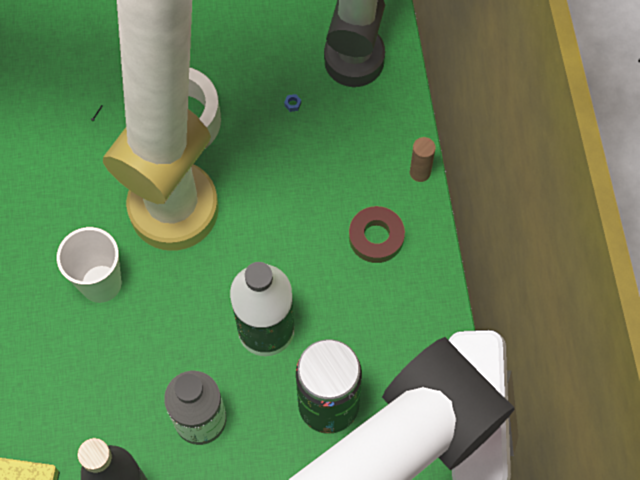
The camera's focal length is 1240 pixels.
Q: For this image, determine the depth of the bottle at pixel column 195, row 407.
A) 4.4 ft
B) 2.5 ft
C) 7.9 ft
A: A
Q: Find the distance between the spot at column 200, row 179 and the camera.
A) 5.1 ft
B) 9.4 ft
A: A
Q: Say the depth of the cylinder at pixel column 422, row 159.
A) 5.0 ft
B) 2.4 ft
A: A
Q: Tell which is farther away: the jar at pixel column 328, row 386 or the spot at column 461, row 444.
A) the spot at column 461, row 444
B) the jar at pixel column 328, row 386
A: B
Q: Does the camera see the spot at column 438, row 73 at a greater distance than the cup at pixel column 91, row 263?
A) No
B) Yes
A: B
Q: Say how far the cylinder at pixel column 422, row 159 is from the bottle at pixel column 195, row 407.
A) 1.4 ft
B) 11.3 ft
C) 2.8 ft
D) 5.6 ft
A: A
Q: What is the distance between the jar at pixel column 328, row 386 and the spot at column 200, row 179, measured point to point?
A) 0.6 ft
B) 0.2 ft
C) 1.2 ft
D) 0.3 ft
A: C
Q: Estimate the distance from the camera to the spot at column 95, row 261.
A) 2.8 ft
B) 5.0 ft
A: B
